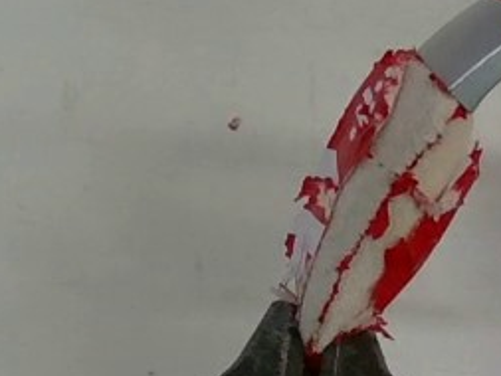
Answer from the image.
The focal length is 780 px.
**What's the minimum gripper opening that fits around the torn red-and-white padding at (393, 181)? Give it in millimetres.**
21 millimetres

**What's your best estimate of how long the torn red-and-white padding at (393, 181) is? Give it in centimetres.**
4.5 centimetres

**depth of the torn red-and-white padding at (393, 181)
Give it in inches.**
4.4 inches

